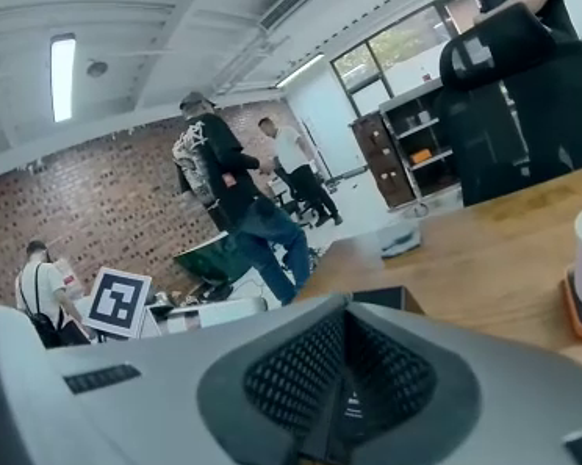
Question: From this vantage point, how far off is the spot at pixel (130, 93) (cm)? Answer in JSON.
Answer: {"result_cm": 265.6}

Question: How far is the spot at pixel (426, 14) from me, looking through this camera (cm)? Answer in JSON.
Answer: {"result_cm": 248.0}

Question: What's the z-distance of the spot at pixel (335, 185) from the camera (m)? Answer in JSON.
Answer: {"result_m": 4.754}

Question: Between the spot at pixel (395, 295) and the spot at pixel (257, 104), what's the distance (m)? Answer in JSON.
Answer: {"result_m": 4.901}

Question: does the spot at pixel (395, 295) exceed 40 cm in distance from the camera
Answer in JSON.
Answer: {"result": false}

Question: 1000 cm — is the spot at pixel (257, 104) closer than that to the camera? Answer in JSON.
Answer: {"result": true}

